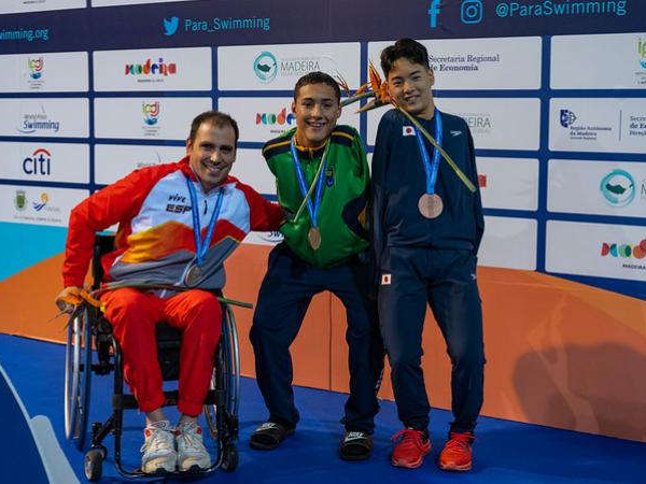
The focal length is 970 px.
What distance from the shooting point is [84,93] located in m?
5.43

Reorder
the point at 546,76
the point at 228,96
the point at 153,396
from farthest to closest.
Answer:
the point at 228,96 → the point at 546,76 → the point at 153,396

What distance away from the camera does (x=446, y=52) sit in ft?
14.0

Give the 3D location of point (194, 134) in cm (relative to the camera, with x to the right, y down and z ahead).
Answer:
(-49, -41, 369)

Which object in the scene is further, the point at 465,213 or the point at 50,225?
the point at 50,225

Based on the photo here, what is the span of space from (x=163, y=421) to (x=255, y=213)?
898mm

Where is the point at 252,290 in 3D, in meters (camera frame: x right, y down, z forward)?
(-0.36, 0.25, 4.93)

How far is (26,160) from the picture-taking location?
18.7 ft

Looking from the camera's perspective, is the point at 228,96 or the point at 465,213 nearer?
the point at 465,213

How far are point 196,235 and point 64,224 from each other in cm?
216

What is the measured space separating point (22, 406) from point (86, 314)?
193 centimetres

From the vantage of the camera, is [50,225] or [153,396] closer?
[153,396]

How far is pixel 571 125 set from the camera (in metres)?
4.04

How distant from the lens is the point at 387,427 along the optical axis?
13.7 feet

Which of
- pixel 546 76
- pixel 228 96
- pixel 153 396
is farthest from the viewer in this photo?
pixel 228 96

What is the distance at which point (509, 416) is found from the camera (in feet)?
14.1

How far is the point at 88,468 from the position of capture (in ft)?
11.3

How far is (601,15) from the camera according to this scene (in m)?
3.93

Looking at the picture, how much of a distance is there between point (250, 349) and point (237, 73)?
1.41 metres

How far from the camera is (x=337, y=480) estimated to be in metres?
3.54

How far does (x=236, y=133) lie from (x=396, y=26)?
3.65 ft

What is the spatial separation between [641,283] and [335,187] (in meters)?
1.34

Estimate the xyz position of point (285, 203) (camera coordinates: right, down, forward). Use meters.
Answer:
(-0.15, -0.15, 3.84)
